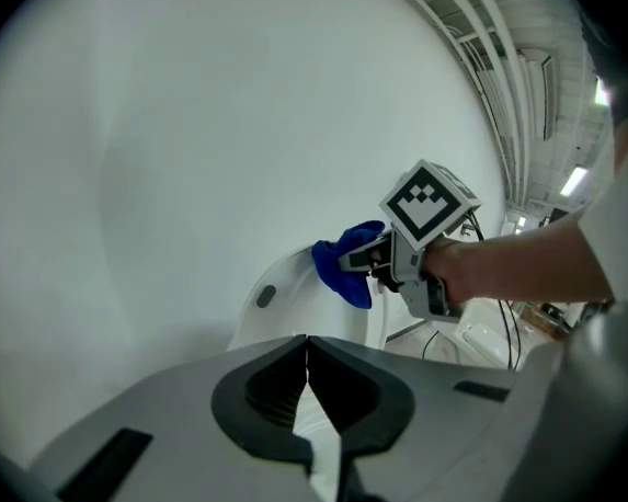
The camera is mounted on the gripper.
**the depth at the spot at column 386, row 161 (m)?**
around 0.583 m

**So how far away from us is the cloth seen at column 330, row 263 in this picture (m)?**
around 0.255 m

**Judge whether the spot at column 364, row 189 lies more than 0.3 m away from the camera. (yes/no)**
yes

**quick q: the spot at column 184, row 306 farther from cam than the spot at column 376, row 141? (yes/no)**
no

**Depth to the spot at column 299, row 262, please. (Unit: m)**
around 0.258 m

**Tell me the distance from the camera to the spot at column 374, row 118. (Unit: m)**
around 0.504 m

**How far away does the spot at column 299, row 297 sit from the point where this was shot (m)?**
around 0.275 m

